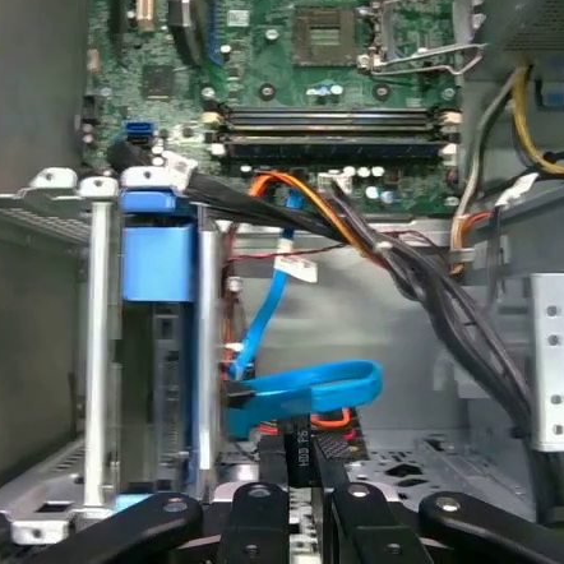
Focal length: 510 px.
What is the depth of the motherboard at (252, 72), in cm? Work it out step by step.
Physical span ≈ 24.1 cm
Edges: (89, 64), (457, 84)
Span in the image = √((457 − 89)² + (84 − 64)²) = 369 px
Distance from the camera = focal length × physical span ÷ span in the image = 510 × 24.1 ÷ 369 = 33.3 cm
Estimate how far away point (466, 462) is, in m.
0.29
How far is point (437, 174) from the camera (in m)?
0.33
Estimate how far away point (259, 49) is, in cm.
33.3
